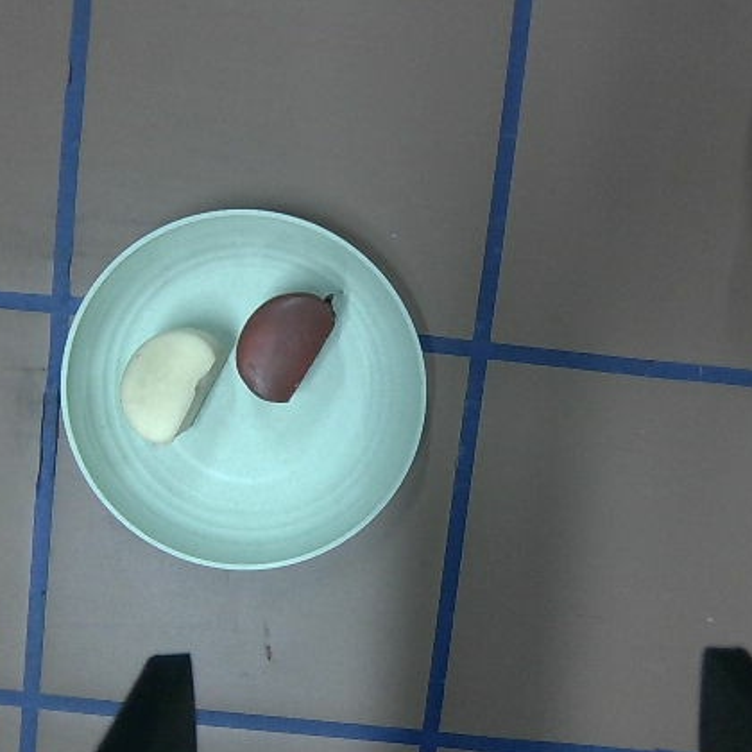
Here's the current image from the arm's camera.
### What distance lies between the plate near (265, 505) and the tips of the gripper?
Roughly 33.2 cm.

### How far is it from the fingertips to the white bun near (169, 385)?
Roughly 30.7 cm.

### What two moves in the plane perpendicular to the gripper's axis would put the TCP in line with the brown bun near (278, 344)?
Left 6.5 cm; up 4.3 cm.

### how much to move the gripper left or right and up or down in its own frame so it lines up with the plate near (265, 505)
Left 7.8 cm; down 5.3 cm.

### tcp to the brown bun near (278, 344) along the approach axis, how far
Roughly 28.1 cm.

